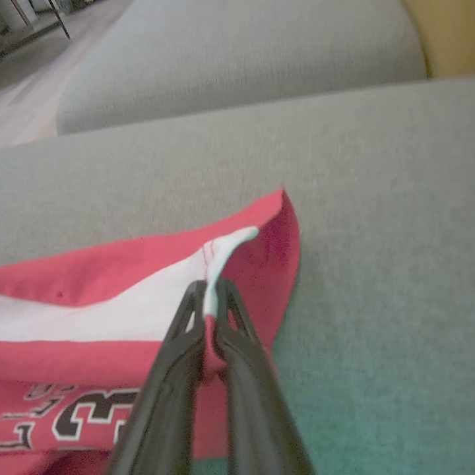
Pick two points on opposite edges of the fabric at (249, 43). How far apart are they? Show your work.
Real size: about 50.1 cm
Opposite edges: (77, 71), (409, 19)
Size in the image = sqrt((409 - 77)^2 + (71 - 19)^2) = 336 px
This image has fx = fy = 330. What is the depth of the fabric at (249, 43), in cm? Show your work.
Distance = focal length * real size / size in the image = 330 * 50.1 / 336 = 49.2 cm
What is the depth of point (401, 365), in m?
0.128
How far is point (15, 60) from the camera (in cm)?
214.8
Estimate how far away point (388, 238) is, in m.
0.162
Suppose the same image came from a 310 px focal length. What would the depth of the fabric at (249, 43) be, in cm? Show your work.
Distance = focal length * real size / size in the image = 310 * 50.1 / 336 = 46.2 cm
